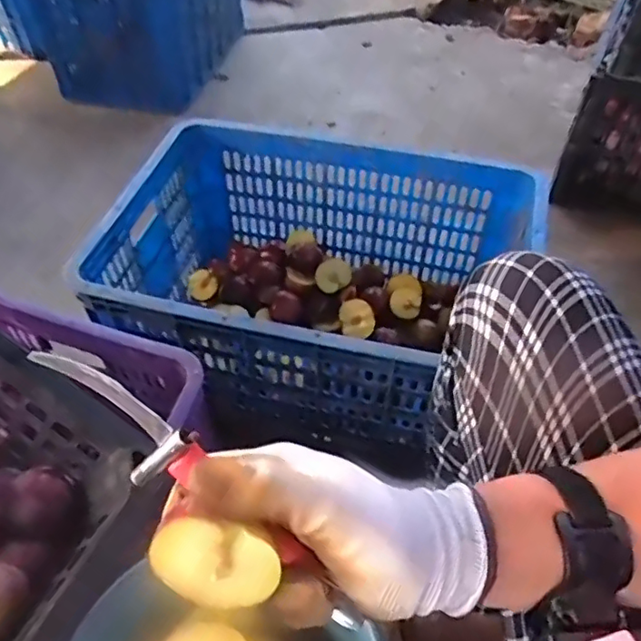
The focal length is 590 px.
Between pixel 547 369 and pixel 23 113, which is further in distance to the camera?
pixel 23 113

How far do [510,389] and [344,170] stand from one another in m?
0.544

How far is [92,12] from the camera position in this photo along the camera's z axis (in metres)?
1.323

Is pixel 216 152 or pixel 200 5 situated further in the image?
pixel 200 5

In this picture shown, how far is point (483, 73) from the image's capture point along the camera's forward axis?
1618 millimetres

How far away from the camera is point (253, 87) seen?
5.329 ft

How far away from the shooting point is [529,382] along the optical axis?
0.432m

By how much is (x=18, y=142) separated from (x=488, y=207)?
3.718ft

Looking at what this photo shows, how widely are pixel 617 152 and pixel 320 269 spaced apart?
0.649 metres

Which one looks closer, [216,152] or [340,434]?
[340,434]

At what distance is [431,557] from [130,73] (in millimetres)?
1435

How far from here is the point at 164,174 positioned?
0.854 meters

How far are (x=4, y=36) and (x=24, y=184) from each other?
0.666 metres

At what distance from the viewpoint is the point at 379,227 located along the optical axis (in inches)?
37.84

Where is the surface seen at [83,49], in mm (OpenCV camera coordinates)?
(-569, -649, 1416)

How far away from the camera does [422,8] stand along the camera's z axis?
1.903 m

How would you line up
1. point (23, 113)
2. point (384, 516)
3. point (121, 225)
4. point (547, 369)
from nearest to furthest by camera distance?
point (384, 516) < point (547, 369) < point (121, 225) < point (23, 113)

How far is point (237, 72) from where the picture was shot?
64.30 inches

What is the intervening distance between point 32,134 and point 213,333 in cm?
104.6

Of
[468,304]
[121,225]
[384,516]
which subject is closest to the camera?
[384,516]

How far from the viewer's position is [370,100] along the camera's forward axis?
152.9 cm

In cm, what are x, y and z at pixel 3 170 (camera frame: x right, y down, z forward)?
(-72.4, -34.3, 134.2)

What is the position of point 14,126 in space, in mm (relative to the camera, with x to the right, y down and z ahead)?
(-749, -475, 1443)
